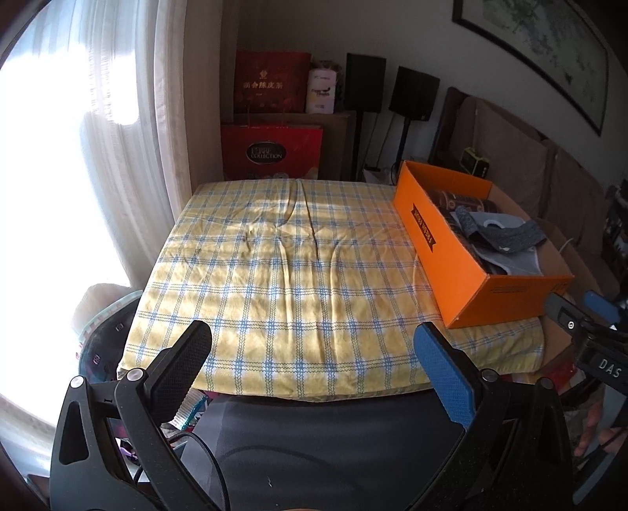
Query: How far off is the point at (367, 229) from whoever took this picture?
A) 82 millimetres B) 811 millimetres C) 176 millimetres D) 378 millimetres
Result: D
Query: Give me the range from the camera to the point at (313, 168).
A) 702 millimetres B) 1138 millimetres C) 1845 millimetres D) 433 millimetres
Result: A
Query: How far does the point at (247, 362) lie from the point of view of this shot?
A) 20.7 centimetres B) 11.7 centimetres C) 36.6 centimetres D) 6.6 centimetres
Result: A
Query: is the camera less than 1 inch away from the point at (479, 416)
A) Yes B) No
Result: B
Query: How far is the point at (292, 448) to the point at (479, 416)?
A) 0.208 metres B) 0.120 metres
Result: A
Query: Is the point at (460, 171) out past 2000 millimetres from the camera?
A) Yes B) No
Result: B
